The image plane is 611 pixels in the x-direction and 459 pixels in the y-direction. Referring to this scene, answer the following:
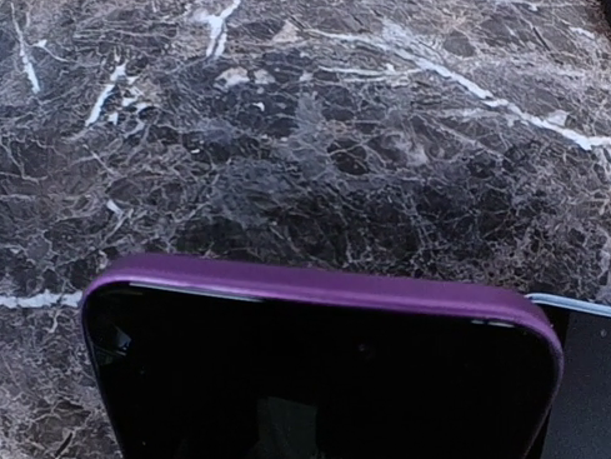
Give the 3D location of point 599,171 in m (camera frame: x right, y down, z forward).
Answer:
(0.136, -0.029, 0.166)

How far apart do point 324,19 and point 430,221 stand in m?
0.12

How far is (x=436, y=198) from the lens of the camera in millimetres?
170

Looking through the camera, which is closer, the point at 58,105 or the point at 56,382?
the point at 56,382

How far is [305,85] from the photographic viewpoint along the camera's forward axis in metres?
0.19

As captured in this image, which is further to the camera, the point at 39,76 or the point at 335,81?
the point at 39,76

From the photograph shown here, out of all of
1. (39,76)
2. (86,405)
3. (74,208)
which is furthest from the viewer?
(39,76)

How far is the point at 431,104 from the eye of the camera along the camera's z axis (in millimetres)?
182

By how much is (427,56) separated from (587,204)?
10.1 centimetres

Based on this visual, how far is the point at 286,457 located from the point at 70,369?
0.14 meters

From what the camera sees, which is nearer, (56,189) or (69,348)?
(69,348)

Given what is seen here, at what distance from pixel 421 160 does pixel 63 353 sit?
0.18 metres

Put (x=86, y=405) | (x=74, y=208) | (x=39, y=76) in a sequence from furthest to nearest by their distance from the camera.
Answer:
(x=39, y=76)
(x=74, y=208)
(x=86, y=405)

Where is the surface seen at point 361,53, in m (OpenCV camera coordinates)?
(0.027, -0.084, 0.192)

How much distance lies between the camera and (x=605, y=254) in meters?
0.16

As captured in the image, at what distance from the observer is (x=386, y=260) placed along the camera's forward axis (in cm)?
16.5

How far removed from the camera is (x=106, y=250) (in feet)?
0.58

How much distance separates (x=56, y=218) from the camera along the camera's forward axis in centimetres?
18.5

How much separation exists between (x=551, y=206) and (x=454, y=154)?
49mm

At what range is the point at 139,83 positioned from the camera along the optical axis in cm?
20.1

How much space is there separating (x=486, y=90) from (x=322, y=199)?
94mm

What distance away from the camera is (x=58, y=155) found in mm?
195

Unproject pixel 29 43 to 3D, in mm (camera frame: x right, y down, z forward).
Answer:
(-180, -125, 224)
